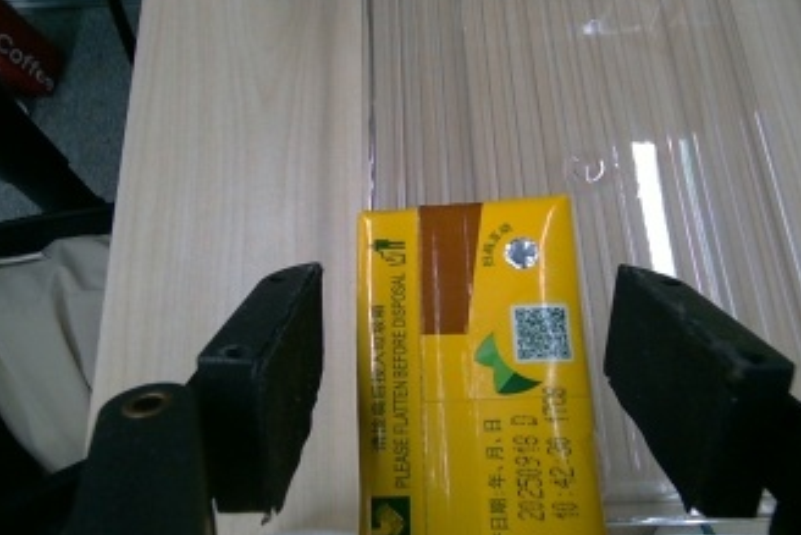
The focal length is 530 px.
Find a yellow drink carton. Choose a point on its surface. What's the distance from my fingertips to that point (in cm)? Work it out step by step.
Where the fingertips would meet: pixel (456, 292), depth ≈ 11.2 cm
Yellow drink carton: pixel (479, 396), depth ≈ 8.7 cm
Forward = object depth − fingertip depth = 8.7 − 11.2 = -2.5 cm
Right of the fingertips ≈ 0.2 cm
Down from the fingertips ≈ 1.6 cm
Distance = √(forward² + right² + down²) = √((-2.5)² + 0.2² + 1.6²) = 3.0 cm
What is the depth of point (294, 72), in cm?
25.2
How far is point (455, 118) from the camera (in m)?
0.237
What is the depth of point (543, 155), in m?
0.229
